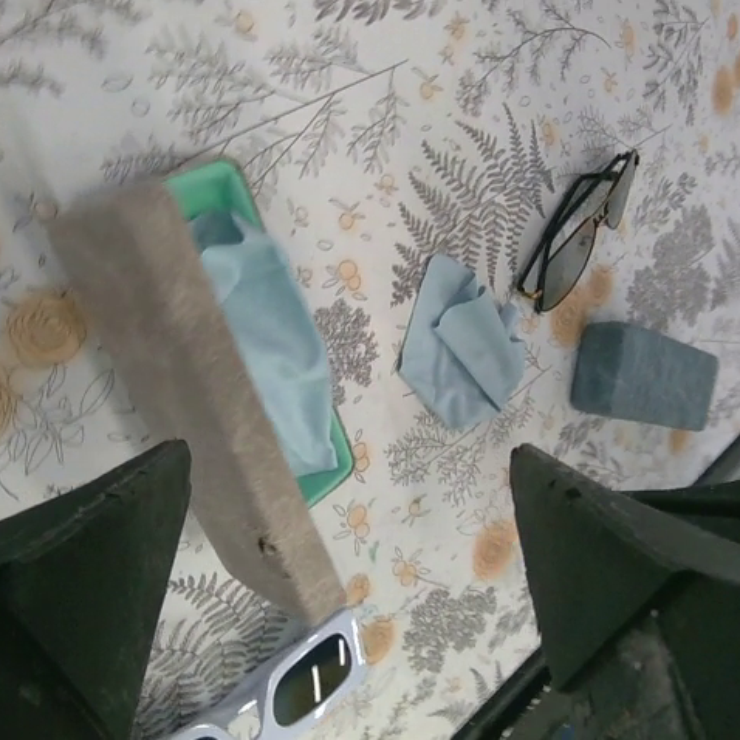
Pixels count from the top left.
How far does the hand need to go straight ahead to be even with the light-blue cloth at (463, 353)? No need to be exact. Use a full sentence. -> Ignoring sideways offset, the light-blue cloth at (463, 353) is ahead of the fingertips along the approach axis by 6 in.
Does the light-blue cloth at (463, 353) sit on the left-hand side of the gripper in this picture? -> nope
